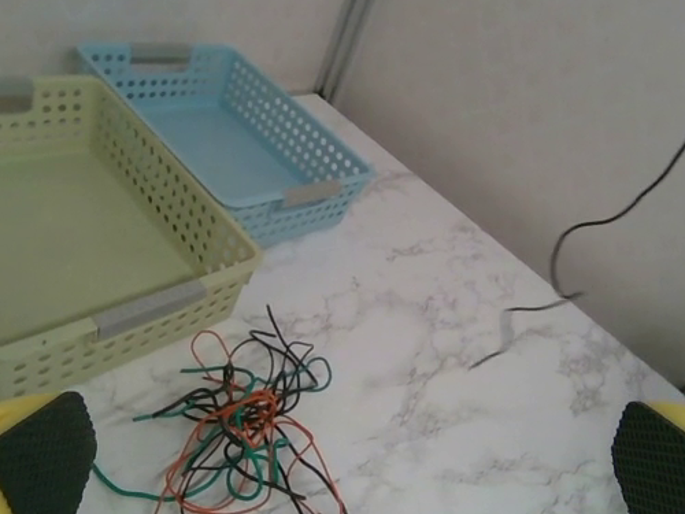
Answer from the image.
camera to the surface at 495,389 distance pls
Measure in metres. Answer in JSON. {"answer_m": 0.537}
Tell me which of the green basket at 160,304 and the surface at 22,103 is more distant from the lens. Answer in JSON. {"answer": "surface at 22,103"}
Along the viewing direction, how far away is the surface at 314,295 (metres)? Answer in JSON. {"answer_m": 0.543}
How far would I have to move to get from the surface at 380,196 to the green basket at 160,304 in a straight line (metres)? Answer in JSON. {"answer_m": 0.420}
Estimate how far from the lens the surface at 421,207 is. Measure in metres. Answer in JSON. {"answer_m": 0.749}
